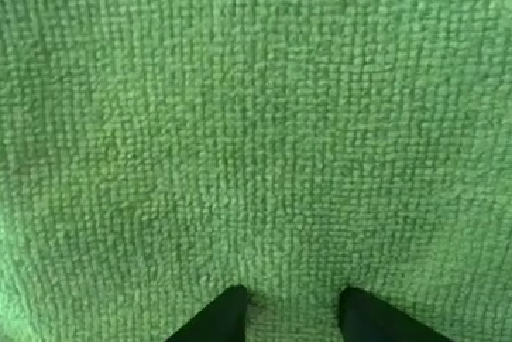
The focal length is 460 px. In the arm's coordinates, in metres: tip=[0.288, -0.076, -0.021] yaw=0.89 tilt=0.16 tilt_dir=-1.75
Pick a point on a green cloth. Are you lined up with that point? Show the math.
Green cloth: pixel (272, 157)
Spot straight below the gripper: (303, 309)
Gap right in the picture ≈ -0.007 m
Gap up in the picture ≈ 0.038 m
Picture right, in the arm's axes = (cos(yaw), sin(yaw)) = (cos(0.89), sin(0.89)) = (0.629, 0.777)
Picture up, in the arm's axes = (-sin(yaw), cos(yaw)) = (-0.777, 0.629)
Move = gap right * picture right + gap up * picture up = -0.007 * (0.629, 0.777) + 0.038 * (-0.777, 0.629) = (-0.034, 0.018) m
Goal = tip + move = (0.288, -0.076) + (-0.034, 0.018) = (0.254, -0.058) m
Distance to move = sqrt((-0.034)^2 + 0.018^2) = 0.038 m
Lined up (within 0.02 m)? 0.038 >= 0.02, so no
